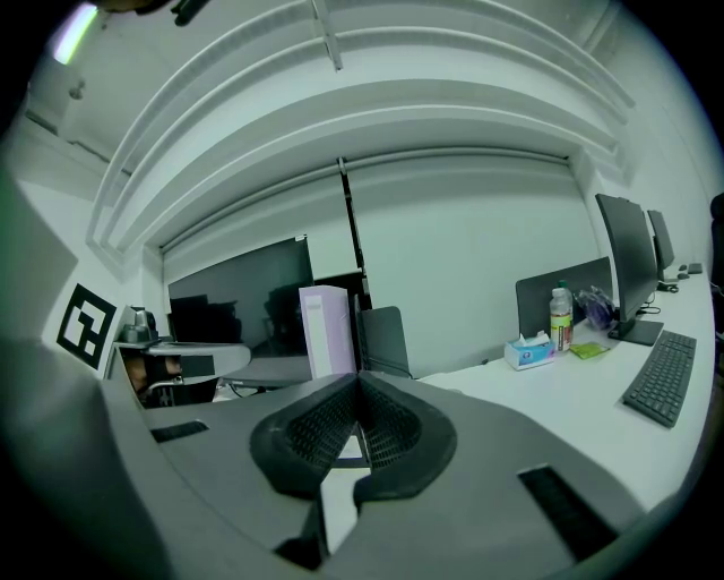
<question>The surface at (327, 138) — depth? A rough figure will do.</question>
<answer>0.64 m</answer>
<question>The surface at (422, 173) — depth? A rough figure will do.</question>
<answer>0.76 m</answer>
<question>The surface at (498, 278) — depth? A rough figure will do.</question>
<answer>0.70 m</answer>
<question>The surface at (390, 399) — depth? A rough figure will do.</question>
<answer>0.07 m</answer>
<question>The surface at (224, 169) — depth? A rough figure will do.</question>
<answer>0.69 m</answer>
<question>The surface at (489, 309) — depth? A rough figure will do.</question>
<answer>0.70 m</answer>
